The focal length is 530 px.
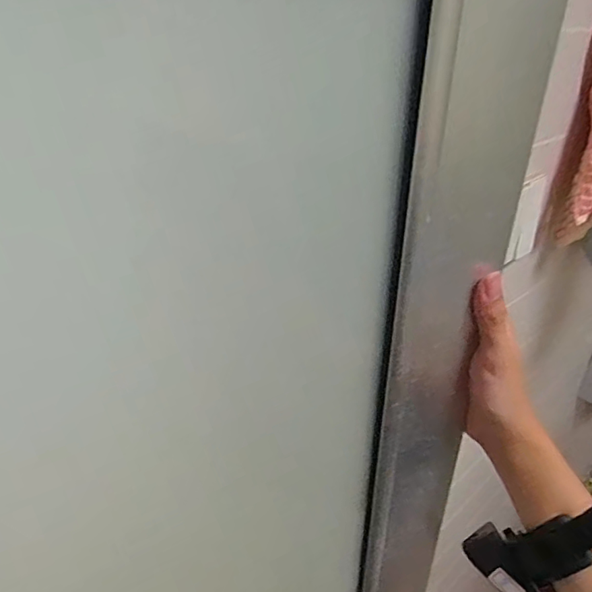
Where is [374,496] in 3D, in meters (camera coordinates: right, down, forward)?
(0.062, 0.156, 0.385)

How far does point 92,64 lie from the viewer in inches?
11.16

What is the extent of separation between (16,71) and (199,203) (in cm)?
10.8

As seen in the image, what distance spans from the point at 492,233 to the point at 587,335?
1.14 metres

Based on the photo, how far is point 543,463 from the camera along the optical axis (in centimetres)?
34.2

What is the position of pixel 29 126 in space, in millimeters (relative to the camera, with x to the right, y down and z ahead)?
(-128, -78, 284)

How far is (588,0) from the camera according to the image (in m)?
0.58

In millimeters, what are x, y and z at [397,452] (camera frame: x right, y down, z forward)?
(75, 117, 370)

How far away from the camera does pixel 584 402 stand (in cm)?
132.4

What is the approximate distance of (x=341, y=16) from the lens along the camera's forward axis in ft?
0.90

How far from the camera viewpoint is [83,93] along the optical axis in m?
0.29

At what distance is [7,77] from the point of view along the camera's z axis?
0.27 meters

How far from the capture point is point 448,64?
0.856ft

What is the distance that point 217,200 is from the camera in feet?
1.11
